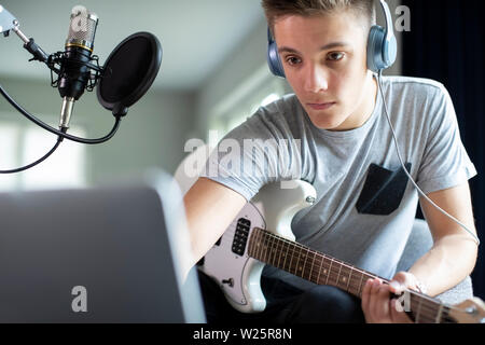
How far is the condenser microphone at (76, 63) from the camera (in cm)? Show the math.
Edge pixels: (79, 5), (67, 128)
Real size across the view ≈ 21.0 cm
Apparent size = √((79 - 67)² + (128 - 5)²) = 124 px
Focal length ≈ 460 px
Depth = focal length · real size / apparent size = 460 · 21.0 / 124 = 77.9 cm
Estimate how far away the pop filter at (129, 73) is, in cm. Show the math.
Edge pixels: (156, 36), (103, 107)
Real size across the view ≈ 15.0 cm
Apparent size = √((156 - 103)² + (107 - 36)²) = 89 px
Depth = focal length · real size / apparent size = 460 · 15.0 / 89 = 77.5 cm
